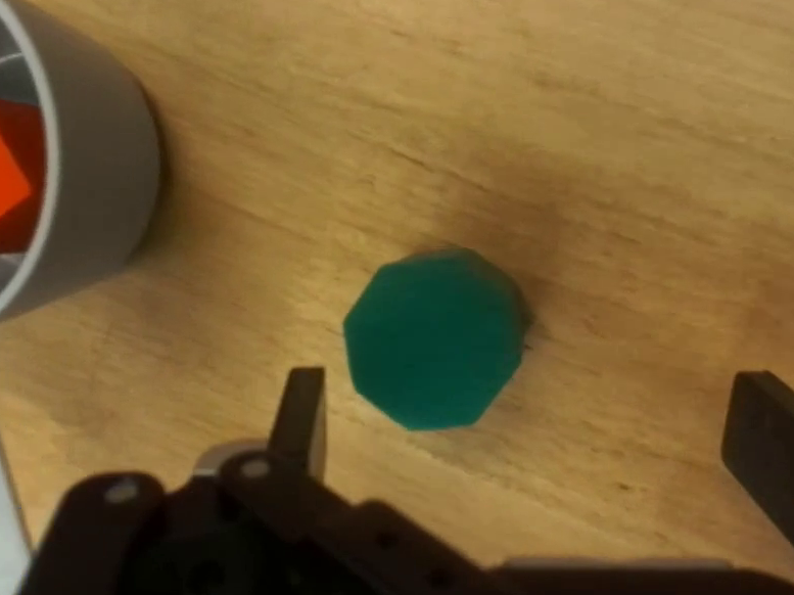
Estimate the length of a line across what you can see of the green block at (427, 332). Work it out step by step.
Real size ≈ 3.7 cm
Opposite edges: (364, 290), (506, 384)
Size in pixels = √((506 - 364)² + (384 - 290)²) = 170 px
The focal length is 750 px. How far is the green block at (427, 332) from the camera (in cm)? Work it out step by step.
Depth = focal length × real size / size in pixels = 750 × 3.7 / 170 = 16.3 cm
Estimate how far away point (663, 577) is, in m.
0.09
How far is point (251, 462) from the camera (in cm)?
11.5
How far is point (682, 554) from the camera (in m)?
0.20
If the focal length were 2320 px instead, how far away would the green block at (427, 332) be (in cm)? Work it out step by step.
Depth = focal length × real size / size in pixels = 2320 × 3.7 / 170 = 50.5 cm
